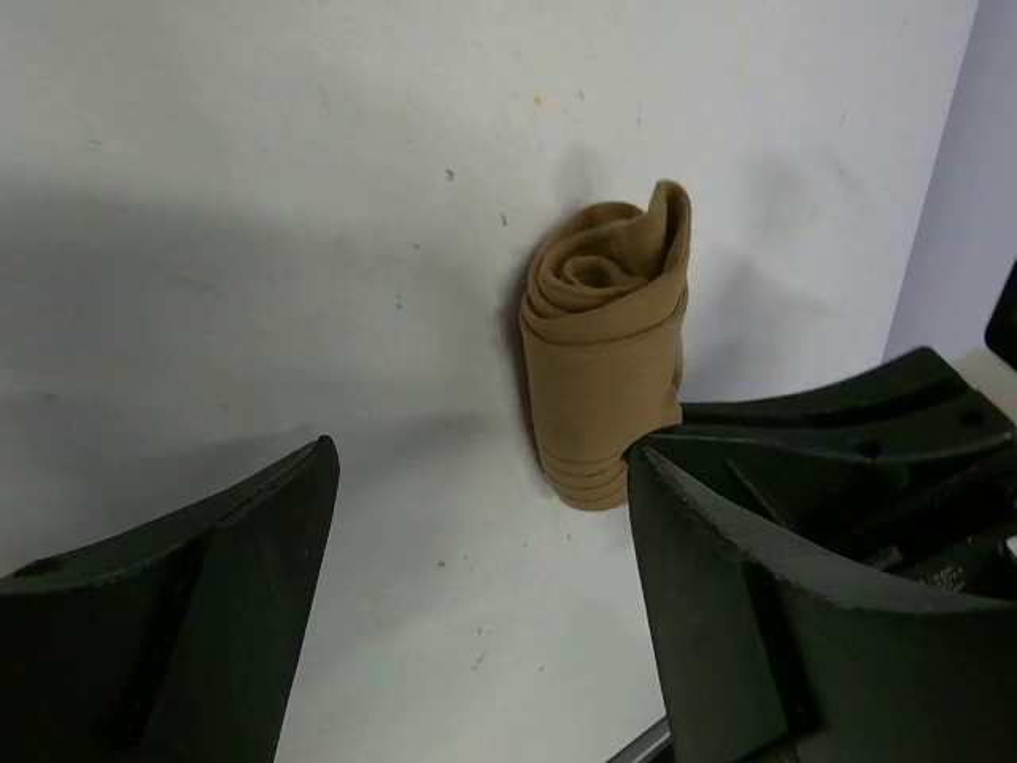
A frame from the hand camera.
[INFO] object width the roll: 5.0 centimeters
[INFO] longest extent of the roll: 10.7 centimeters
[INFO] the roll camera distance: 18.0 centimeters
